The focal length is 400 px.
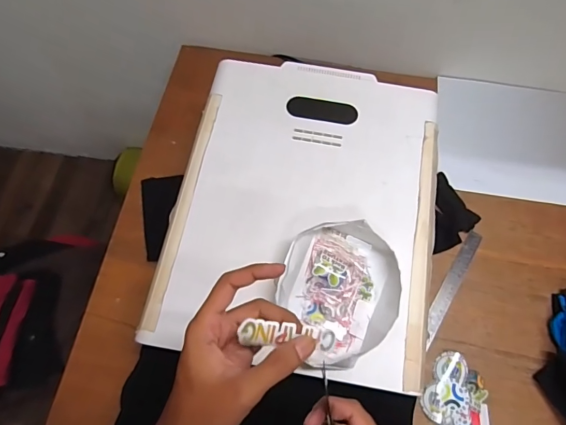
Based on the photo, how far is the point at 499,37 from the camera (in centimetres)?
102.3

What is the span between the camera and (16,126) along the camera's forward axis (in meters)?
1.70

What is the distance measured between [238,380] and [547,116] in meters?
0.97

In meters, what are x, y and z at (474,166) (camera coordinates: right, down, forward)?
(0.488, -0.117, 1.006)

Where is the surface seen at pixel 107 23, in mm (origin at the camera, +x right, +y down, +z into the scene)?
(-746, -806, 1719)

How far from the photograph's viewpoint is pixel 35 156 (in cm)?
180.2

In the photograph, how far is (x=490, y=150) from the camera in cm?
99.7

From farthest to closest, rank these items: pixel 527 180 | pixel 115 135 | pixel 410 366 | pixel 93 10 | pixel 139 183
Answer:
pixel 115 135
pixel 93 10
pixel 527 180
pixel 139 183
pixel 410 366

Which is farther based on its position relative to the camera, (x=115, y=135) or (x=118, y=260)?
(x=115, y=135)

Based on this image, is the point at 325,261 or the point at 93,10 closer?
the point at 325,261

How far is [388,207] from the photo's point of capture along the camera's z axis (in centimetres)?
62.3

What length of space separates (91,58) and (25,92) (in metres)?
0.30

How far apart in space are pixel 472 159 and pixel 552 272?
36.3cm

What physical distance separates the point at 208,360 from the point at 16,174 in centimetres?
186.1

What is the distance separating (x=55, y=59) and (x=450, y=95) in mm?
1529

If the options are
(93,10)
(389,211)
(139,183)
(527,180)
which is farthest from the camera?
(93,10)

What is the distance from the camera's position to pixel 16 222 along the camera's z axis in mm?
1665

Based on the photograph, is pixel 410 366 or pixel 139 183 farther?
pixel 139 183

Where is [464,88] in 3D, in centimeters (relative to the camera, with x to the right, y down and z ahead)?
(45.6, -31.0, 99.2)

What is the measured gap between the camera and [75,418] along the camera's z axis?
65.6cm

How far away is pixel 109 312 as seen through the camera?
721 millimetres

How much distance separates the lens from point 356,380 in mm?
529

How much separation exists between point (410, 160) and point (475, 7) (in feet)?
2.19
